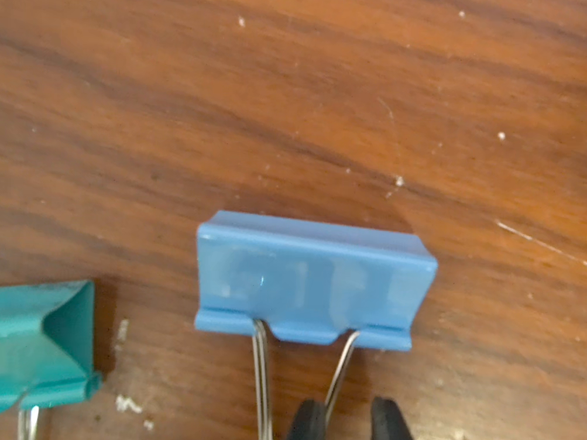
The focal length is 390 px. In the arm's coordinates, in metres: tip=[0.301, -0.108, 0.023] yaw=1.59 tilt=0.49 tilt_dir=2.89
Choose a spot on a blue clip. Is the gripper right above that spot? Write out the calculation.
Blue clip: pixel (313, 284)
Where the gripper would land: (339, 385)
Error right in the image ~ -0.007 m
Error up in the image ~ 0.027 m
Image right, in the arm's axes = (cos(yaw), sin(yaw)) = (cos(1.59), sin(1.59)) = (-0.019, 1.000)
Image up, in the arm's axes = (-sin(yaw), cos(yaw)) = (-1.000, -0.019)
Move = error right * image right + error up * image up = -0.007 * (-0.019, 1.000) + 0.027 * (-1.000, -0.019) = (-0.027, -0.008) m
New position = tip + move = (0.301, -0.108) + (-0.027, -0.008) = (0.274, -0.116) m
Length of the move = sqrt((-0.027)**2 + (-0.008)**2) = 0.028 m
Lined up (within 0.02 m)? 0.028 >= 0.02, so no
